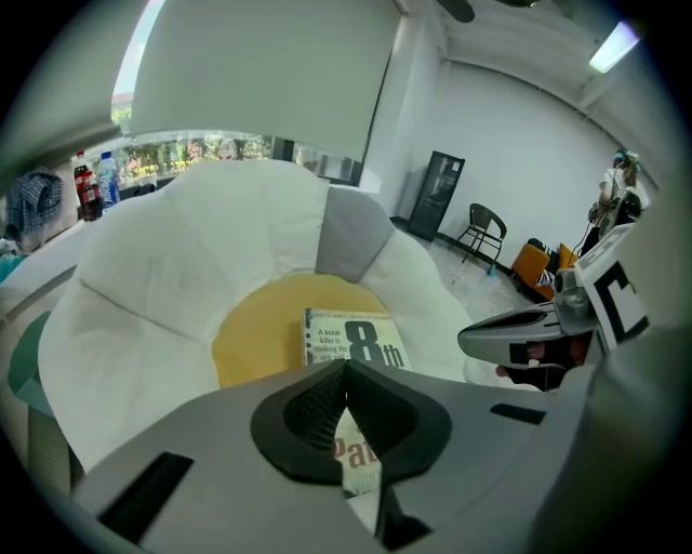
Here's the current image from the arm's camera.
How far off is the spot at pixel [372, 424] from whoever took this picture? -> I'd say 2.9 inches.
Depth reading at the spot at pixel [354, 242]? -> About 18.6 inches from the camera.
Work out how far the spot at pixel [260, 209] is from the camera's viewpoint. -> I'd estimate 14.4 inches.
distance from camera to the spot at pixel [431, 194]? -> Approximately 64.3 inches.
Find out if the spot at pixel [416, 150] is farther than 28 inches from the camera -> Yes
